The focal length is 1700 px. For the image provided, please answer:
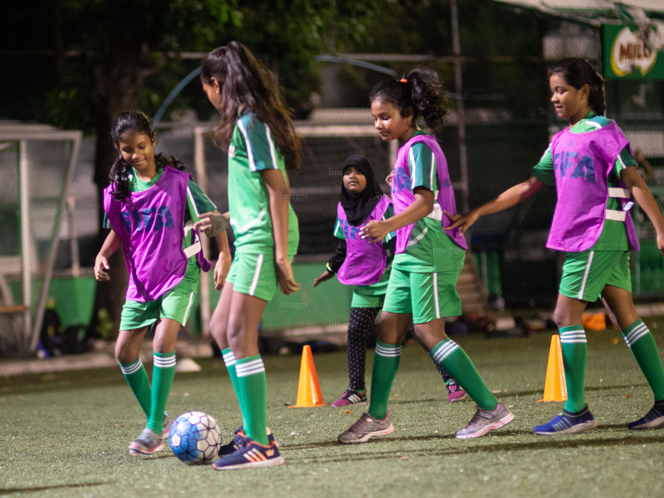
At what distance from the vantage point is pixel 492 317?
90.4 feet

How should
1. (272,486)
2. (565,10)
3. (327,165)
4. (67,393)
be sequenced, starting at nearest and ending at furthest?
(272,486), (67,393), (565,10), (327,165)

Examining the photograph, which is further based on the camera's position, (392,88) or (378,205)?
(378,205)

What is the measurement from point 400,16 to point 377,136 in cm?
1281

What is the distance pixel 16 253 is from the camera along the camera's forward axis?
26.1m

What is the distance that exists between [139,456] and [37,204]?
19949mm

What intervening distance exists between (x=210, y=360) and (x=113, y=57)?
15.3ft

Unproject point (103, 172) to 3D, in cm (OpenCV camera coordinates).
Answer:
(-331, -110, 2461)

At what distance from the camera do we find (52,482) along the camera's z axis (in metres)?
7.59

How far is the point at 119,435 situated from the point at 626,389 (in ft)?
12.9

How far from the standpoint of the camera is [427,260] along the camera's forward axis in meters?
8.55

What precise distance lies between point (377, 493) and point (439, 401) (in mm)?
6047

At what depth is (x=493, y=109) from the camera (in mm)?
33856

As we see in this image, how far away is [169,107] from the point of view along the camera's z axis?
34552 millimetres

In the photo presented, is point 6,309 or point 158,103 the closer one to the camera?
point 6,309

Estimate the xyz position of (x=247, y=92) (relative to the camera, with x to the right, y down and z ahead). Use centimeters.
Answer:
(-37, -69, 748)

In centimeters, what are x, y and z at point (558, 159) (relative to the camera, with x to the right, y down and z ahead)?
(120, -47, 900)

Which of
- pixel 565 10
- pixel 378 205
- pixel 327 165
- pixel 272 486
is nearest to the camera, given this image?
pixel 272 486

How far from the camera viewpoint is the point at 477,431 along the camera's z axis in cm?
863

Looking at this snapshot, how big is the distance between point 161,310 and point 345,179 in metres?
4.33

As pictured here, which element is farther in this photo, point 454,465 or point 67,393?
point 67,393

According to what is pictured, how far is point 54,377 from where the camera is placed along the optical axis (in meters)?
20.7

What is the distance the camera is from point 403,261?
8.72 m
